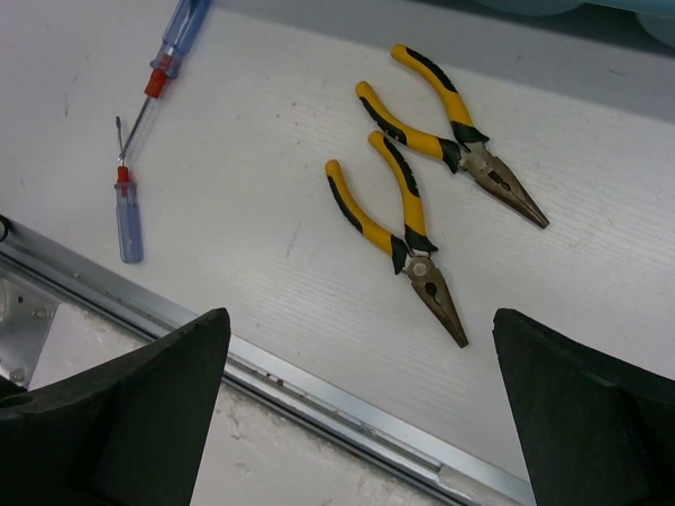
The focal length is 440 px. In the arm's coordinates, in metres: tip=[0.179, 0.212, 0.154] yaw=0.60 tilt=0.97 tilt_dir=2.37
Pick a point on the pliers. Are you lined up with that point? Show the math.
Pliers: pixel (414, 214)
Going straight down, the gripper lands at: (426, 308)
Offset right in the image ≈ -0.005 m
Offset up in the image ≈ 0.063 m
Image right, in the arm's axes = (cos(yaw), sin(yaw)) = (cos(0.60), sin(0.60)) = (0.825, 0.565)
Image up, in the arm's axes = (-sin(yaw), cos(yaw)) = (-0.565, 0.825)
Move = offset right × image right + offset up × image up = -0.005 × (0.825, 0.565) + 0.063 × (-0.565, 0.825) = (-0.040, 0.049) m
New position = tip + move = (0.179, 0.212) + (-0.040, 0.049) = (0.139, 0.261) m
Length of the move = √((-0.040)² + 0.049²) = 0.063 m
Lined up (within 0.02 m)? 0.063 ≥ 0.02, so no
